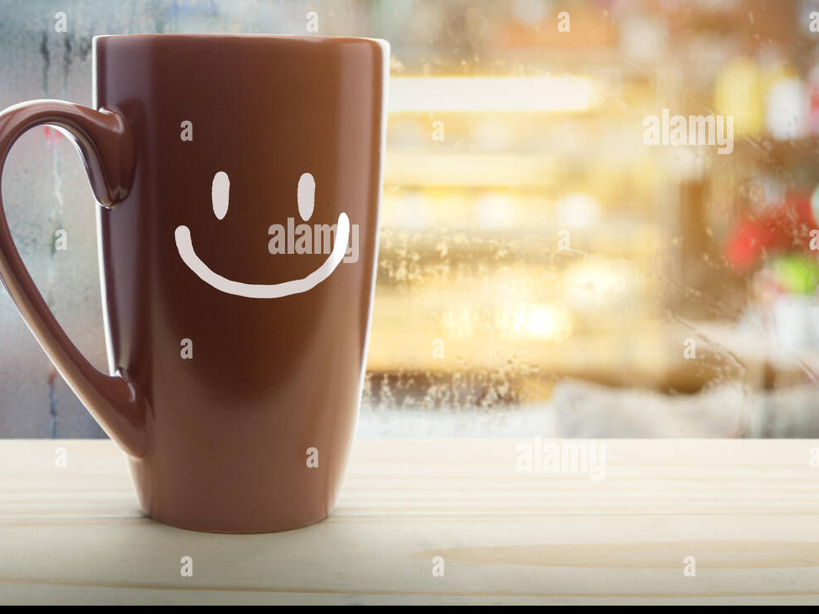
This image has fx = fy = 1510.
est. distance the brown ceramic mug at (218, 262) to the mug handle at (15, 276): 58 millimetres
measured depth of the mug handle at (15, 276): 428 millimetres
